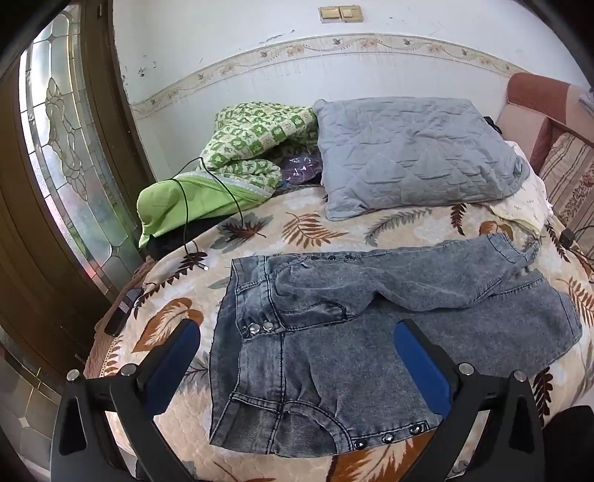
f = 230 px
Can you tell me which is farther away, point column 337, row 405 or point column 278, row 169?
Point column 278, row 169.
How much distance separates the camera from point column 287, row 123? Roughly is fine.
About 60 cm.
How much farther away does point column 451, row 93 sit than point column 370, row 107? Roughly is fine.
About 9 cm.
